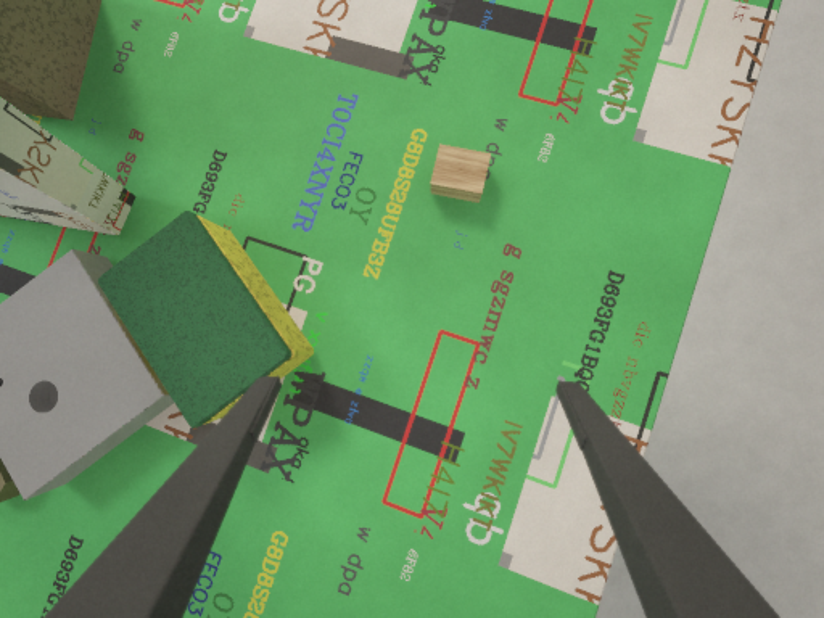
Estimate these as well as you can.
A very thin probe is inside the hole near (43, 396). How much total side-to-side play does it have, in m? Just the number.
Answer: 0.02
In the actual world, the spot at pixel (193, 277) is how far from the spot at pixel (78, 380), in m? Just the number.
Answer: 0.10
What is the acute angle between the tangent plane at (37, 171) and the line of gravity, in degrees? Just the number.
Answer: 0
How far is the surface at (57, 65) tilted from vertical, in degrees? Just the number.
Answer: 0
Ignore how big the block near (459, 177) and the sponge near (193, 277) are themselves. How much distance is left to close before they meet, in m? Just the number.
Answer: 0.11
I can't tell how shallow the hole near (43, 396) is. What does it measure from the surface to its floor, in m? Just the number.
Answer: 0.01
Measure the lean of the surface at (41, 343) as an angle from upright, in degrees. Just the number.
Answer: 90
